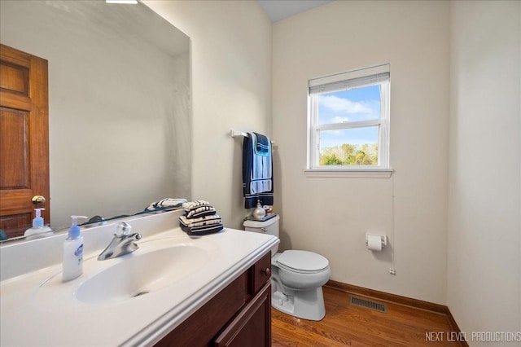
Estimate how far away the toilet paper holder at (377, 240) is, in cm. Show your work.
Edges: (366, 241), (387, 241)
Real size ≈ 17.6 cm
Size in the image = 387 − 366 = 21 px
Focal length ≈ 210 px
Distance from the camera = focal length × real size ÷ size in the image = 210 × 17.6 ÷ 21 = 176.0 cm
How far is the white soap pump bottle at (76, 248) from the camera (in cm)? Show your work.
Edges: (76, 215), (70, 280)
Real size ≈ 19.1 cm
Size in the image = √((76 − 70)² + (280 − 215)²) = 65 px
Distance from the camera = focal length × real size ÷ size in the image = 210 × 19.1 ÷ 65 = 61.7 cm
